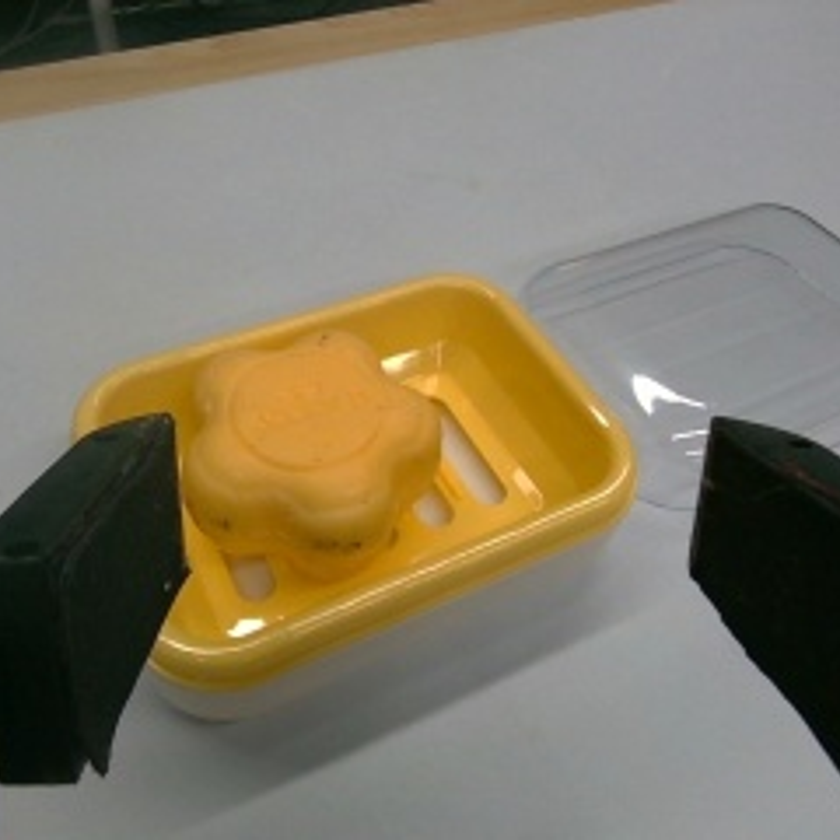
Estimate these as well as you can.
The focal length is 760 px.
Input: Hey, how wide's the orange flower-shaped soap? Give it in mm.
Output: The estimated width of the orange flower-shaped soap is 58 mm.
